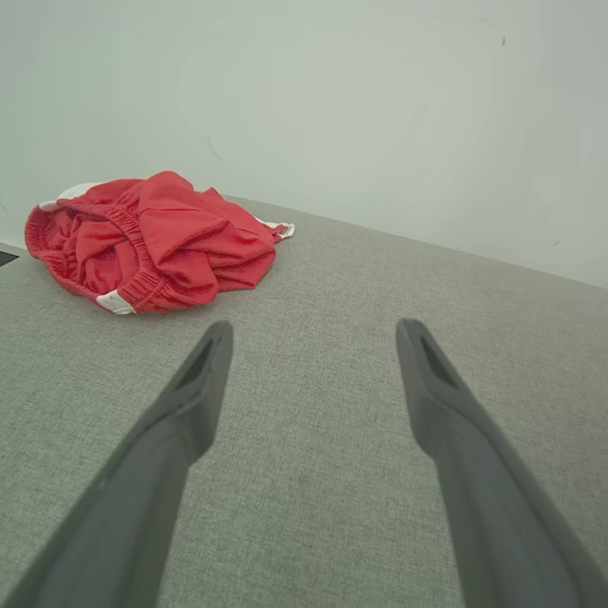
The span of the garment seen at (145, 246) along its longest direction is 22 cm.
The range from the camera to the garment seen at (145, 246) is 30 cm.
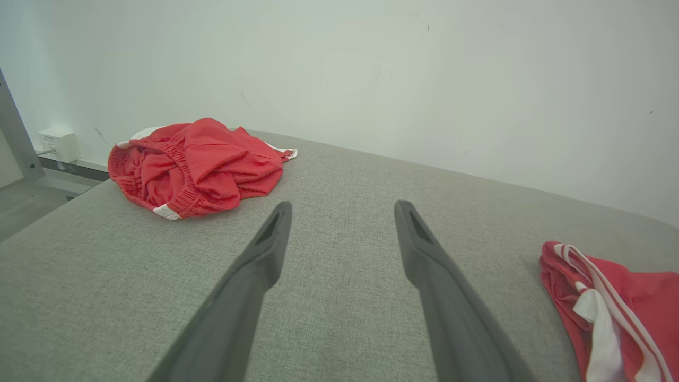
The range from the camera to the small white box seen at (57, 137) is 68 cm.
